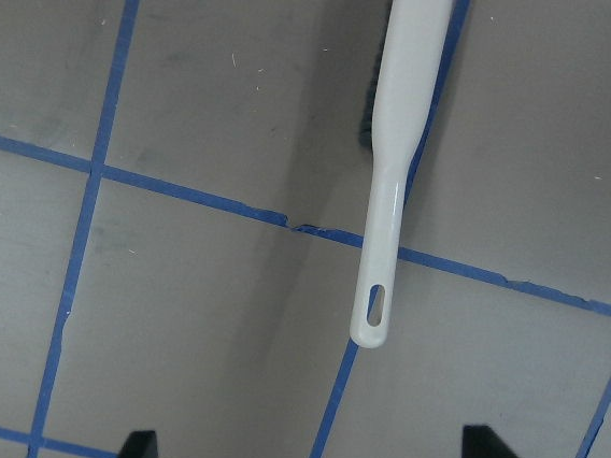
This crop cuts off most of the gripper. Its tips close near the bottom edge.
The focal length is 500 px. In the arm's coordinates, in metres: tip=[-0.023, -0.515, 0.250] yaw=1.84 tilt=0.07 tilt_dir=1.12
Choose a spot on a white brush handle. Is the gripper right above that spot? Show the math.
White brush handle: at (418, 22)
Spot straight below the gripper: (268, 286)
Gap right in the picture ≈ 0.100 m
Gap up in the picture ≈ 0.188 m
Picture right, in the arm's axes = (cos(yaw), sin(yaw)) = (cos(1.84), sin(1.84)) = (-0.266, 0.964)
Picture up, in the arm's axes = (-sin(yaw), cos(yaw)) = (-0.964, -0.266)
Move = gap right * picture right + gap up * picture up = 0.100 * (-0.266, 0.964) + 0.188 * (-0.964, -0.266) = (-0.208, 0.046) m
New position = tip + move = (-0.023, -0.515) + (-0.208, 0.046) = (-0.231, -0.469) m
Distance to move = sqrt((-0.208)^2 + 0.046^2) = 0.213 m
Lined up (within 0.02 m)? 0.213 >= 0.02, so no
